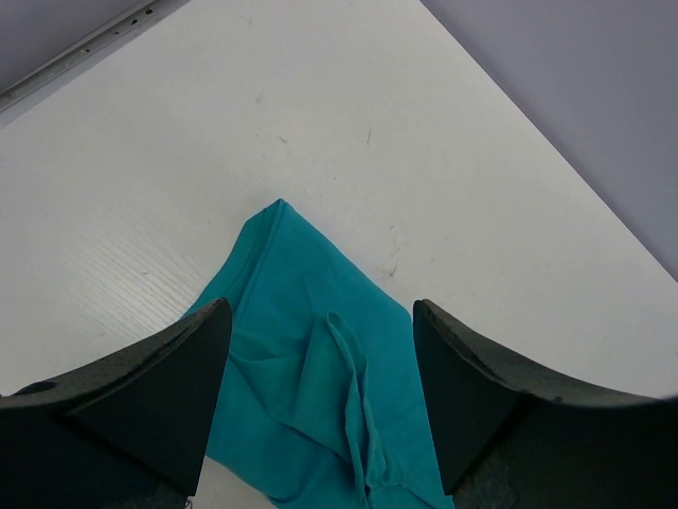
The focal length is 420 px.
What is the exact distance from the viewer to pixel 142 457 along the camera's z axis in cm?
8.3

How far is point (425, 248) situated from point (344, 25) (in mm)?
237

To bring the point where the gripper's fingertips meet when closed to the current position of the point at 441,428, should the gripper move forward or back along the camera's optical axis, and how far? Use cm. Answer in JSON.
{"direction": "back", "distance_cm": 3.8}

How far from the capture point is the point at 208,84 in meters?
0.344

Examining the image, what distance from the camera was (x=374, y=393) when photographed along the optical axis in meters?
0.321

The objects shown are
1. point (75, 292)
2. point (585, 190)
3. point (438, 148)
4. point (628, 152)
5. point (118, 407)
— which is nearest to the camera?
point (118, 407)

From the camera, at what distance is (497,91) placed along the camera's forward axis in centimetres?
48.4

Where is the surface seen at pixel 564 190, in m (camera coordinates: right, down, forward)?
(0.273, -0.083, 0.496)

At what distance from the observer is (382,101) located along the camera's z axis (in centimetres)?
41.4

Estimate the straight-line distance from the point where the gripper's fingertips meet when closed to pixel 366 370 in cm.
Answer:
18.4

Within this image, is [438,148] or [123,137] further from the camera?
[438,148]

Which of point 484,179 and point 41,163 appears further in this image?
point 484,179

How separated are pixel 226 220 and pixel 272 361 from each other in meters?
0.115

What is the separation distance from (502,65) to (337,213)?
28.7 centimetres

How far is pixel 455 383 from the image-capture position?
0.321ft

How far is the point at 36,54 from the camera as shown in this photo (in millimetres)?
305

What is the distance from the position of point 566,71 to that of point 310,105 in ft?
0.924

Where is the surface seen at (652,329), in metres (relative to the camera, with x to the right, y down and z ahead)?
(0.390, 0.086, 0.509)

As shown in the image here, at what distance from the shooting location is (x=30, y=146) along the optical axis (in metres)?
0.283

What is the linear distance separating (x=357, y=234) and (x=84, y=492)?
31.4 centimetres

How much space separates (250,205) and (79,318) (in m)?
0.145

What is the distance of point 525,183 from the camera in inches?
18.58

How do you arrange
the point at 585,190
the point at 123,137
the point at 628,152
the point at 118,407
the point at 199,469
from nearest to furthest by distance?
the point at 118,407
the point at 199,469
the point at 123,137
the point at 628,152
the point at 585,190

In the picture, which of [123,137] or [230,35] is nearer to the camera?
[123,137]

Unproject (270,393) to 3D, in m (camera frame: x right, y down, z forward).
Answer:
(-0.046, 0.094, 0.290)

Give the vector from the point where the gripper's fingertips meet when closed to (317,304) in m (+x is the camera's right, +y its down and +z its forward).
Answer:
(-0.010, 0.018, 0.172)

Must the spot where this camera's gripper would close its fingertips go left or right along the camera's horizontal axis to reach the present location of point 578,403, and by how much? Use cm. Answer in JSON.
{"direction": "right", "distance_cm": 3.8}
